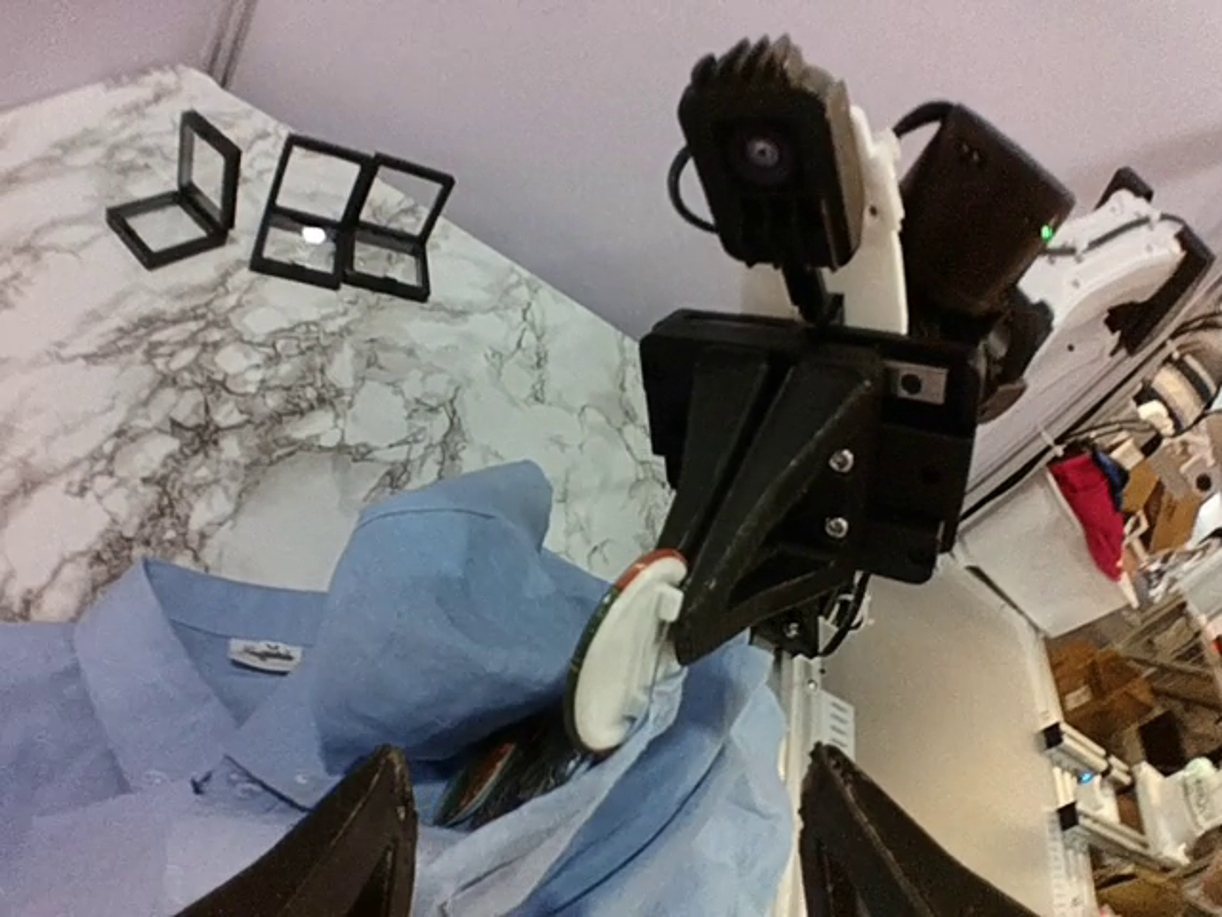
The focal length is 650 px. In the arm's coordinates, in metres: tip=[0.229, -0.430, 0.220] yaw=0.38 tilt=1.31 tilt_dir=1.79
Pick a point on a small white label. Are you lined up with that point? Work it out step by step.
Small white label: pixel (256, 654)
Where the gripper would land if it went straight down: (519, 827)
Error right in the image ≈ -0.062 m
Error up in the image ≈ 0.091 m
Image right, in the arm's axes = (cos(yaw), sin(yaw)) = (cos(0.38), sin(0.38)) = (0.929, 0.371)
Image up, in the arm's axes = (-sin(yaw), cos(yaw)) = (-0.371, 0.929)
Move = error right * image right + error up * image up = -0.062 * (0.929, 0.371) + 0.091 * (-0.371, 0.929) = (-0.091, 0.062) m
Goal = tip + move = (0.229, -0.430) + (-0.091, 0.062) = (0.138, -0.368) m
Distance to move = sqrt((-0.091)^2 + 0.062^2) = 0.110 m
Lined up (within 0.02 m)? 0.110 >= 0.02, so no
